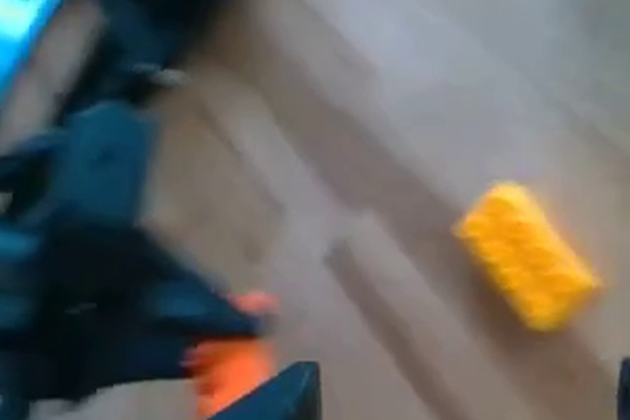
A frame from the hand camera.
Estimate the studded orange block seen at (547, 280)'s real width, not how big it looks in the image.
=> 3.6 cm
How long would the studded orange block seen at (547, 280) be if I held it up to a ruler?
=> 6.7 cm
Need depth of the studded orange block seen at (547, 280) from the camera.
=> 30.3 cm
